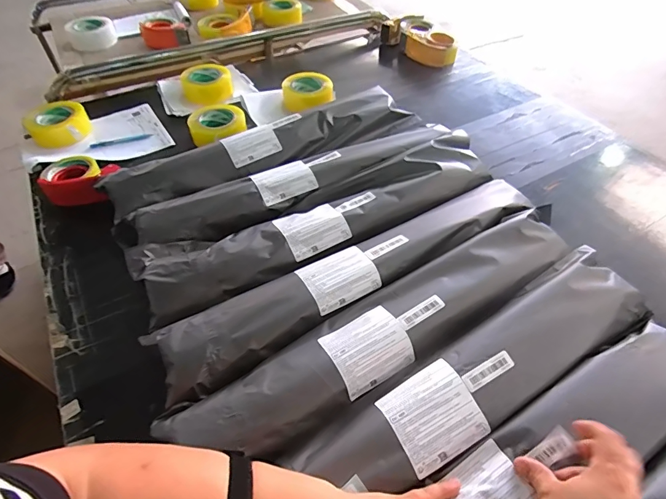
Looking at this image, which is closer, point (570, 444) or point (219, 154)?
point (570, 444)

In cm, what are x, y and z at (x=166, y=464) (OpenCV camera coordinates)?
(-13.5, 17.4, 32.6)

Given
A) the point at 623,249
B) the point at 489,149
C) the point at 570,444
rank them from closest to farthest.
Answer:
the point at 570,444 → the point at 623,249 → the point at 489,149

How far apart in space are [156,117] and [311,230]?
64.8cm

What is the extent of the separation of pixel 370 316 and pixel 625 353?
0.315 meters

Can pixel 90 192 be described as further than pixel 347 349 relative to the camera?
Yes

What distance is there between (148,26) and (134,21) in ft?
0.307

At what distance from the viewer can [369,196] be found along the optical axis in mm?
666

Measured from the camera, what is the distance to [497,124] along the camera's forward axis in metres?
0.967

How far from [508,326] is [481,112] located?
2.208 ft

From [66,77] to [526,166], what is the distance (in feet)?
3.775

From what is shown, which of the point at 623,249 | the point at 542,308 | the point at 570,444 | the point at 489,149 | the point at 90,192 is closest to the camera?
the point at 570,444

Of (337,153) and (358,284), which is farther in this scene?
(337,153)

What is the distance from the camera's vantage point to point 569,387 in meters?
0.468

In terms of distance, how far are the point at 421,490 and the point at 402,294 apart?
9.10 inches

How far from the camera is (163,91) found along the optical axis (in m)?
1.047

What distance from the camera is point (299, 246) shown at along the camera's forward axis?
2.012 feet

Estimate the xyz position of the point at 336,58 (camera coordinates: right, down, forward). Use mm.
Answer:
(13, -625, 1311)

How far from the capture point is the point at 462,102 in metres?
1.033

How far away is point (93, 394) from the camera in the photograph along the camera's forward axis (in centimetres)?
55.4

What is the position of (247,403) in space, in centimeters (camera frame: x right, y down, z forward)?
(-9.6, 17.2, 45.0)

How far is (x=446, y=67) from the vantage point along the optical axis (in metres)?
1.162

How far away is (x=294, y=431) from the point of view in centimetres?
45.2
